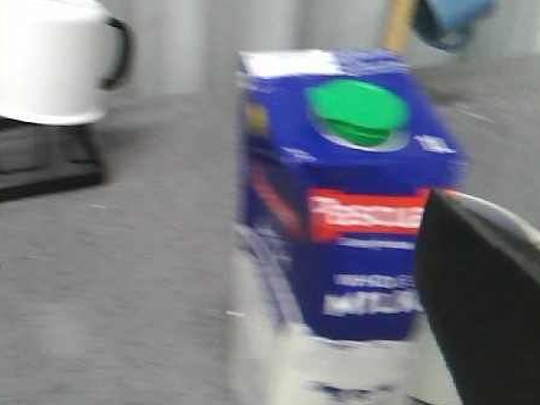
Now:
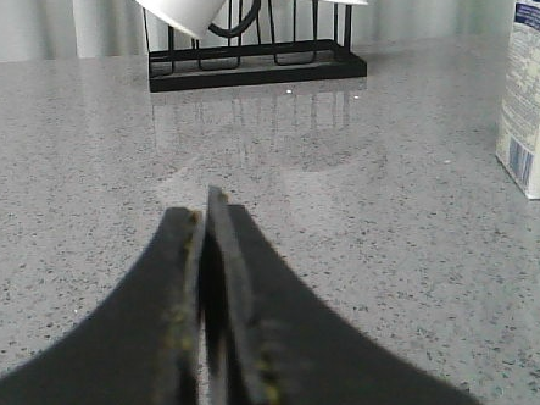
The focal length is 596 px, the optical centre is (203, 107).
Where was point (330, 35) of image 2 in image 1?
hidden
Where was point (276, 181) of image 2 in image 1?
out of view
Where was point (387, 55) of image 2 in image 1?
[134, 130]
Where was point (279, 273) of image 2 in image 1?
on the gripper
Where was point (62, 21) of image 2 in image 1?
out of view
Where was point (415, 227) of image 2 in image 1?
out of view
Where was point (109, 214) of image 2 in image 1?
out of view
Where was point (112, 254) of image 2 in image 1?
out of view
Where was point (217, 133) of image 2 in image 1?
out of view
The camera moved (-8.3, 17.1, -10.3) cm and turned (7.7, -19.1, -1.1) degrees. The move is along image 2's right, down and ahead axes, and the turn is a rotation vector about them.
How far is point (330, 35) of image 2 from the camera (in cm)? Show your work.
Same point in image 1: hidden, so can't triangulate
Depth ≈ 77.7 cm
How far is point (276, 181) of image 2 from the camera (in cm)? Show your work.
Same point in image 1: out of view, so can't triangulate
Depth ≈ 39.6 cm
